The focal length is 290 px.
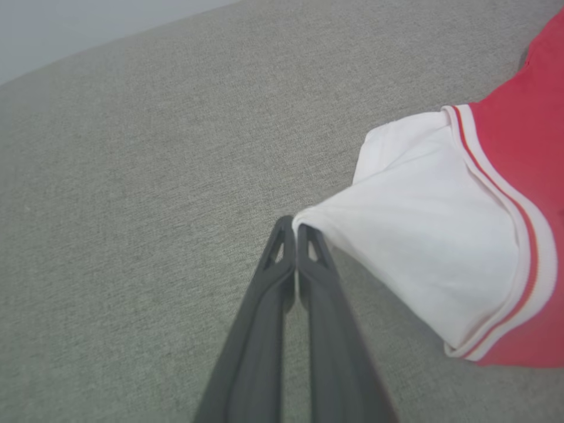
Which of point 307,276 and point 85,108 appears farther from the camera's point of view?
point 85,108

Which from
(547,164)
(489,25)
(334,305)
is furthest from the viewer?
(489,25)

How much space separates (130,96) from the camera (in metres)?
0.27

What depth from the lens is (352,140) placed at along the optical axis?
19.4cm

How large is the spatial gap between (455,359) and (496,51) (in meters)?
0.24

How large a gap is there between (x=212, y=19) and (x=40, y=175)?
239mm

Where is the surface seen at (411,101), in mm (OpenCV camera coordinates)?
(95, -81, 201)

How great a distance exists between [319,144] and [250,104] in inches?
2.76

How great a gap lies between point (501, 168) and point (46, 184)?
314 millimetres

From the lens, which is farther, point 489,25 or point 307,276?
point 489,25

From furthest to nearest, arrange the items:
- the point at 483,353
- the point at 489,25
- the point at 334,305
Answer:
the point at 489,25, the point at 483,353, the point at 334,305

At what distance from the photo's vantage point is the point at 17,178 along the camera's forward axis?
24.3cm

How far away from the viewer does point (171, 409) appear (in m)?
0.15

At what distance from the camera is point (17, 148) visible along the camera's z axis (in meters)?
0.27

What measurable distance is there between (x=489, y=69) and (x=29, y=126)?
0.41 meters

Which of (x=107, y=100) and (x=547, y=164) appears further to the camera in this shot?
(x=107, y=100)

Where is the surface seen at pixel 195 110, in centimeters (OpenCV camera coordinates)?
(-6.9, -8.2, 23.7)

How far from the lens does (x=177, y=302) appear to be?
0.549ft

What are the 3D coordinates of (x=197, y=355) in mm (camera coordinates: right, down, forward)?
(-43, 74, 154)

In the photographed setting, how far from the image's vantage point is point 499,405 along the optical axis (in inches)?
4.87

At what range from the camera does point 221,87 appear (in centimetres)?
24.6

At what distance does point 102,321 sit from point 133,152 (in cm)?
12.1

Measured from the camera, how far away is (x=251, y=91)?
0.775 feet
